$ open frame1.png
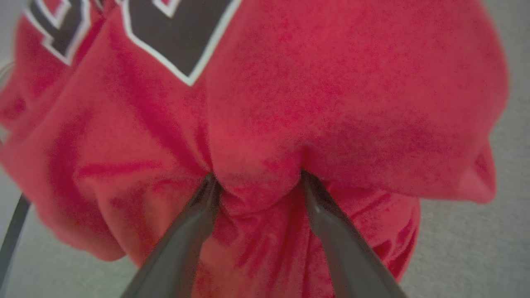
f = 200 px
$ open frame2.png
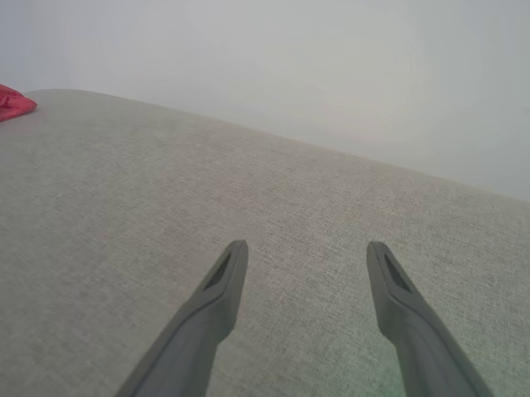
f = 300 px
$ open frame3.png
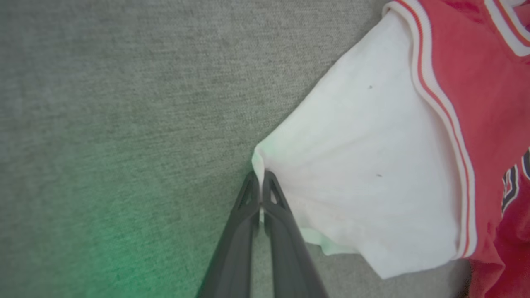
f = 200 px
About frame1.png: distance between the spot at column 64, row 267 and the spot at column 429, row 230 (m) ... 0.247
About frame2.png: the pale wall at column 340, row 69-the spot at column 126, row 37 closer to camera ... pale wall at column 340, row 69
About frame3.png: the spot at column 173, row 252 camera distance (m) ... 0.084
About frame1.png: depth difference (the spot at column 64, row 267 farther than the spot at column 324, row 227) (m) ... 0.060
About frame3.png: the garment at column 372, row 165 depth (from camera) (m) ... 0.114
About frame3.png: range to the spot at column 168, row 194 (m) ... 0.083
